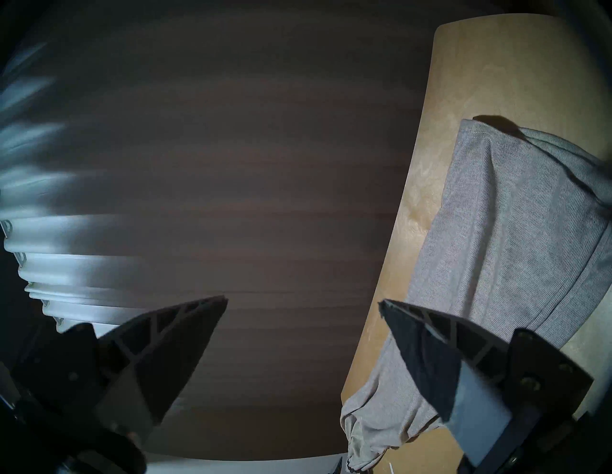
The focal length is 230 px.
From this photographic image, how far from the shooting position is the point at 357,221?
3.499 ft

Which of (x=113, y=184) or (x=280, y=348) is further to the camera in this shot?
(x=280, y=348)

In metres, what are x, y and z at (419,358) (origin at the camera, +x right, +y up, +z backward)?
(0.042, -0.044, -0.077)

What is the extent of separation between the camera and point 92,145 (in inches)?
30.52

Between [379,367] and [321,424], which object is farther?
[321,424]

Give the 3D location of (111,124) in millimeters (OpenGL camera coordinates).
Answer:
(-718, 417, -744)

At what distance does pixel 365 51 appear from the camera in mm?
699

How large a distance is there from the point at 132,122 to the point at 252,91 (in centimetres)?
46.2

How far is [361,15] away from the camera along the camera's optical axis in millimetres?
634

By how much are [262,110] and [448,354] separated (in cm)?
87.9

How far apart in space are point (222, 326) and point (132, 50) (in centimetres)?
142.8

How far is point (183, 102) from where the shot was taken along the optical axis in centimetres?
74.2

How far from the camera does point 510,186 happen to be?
217 mm

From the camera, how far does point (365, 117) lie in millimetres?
820

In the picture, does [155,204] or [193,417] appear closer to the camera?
[155,204]

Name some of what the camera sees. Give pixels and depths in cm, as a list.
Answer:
- leg hems [497, 265]: 23.6 cm

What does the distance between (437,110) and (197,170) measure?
2.714 feet

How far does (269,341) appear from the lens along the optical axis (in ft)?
4.96
